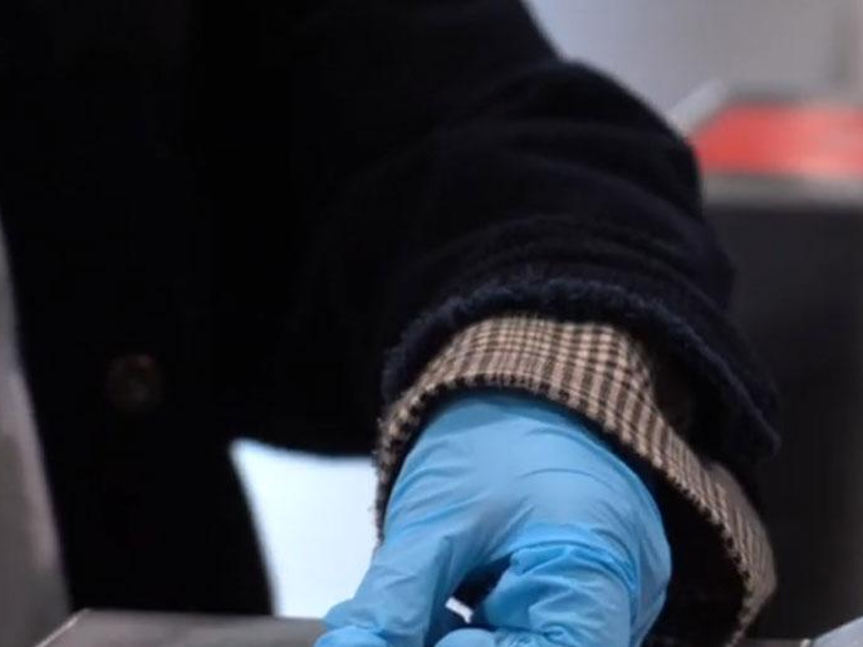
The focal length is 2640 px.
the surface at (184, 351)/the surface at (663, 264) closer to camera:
the surface at (663, 264)
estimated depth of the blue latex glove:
77.9 cm
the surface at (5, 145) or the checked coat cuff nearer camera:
the checked coat cuff
